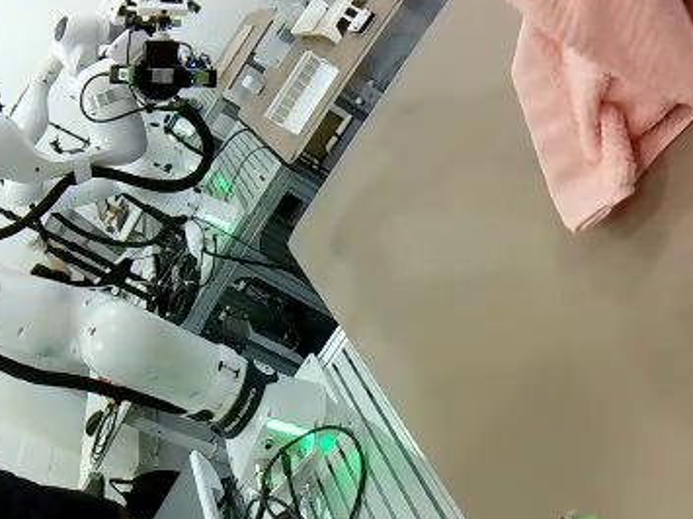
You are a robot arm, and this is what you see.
Q1. Depth to the point at column 440, row 118, please. Reply in plain English.
A1. Roughly 93.8 cm from the viewpoint.

Q2. How far are the point at column 506, row 424 and the point at column 602, row 63 from each other? Reply in plain English.
A2. My estimate is 30.1 cm.

Q3. The point at column 299, row 116 vs the point at column 498, row 127, which is nearer the lens? Reply in plain English.
A3. The point at column 498, row 127 sits closer.

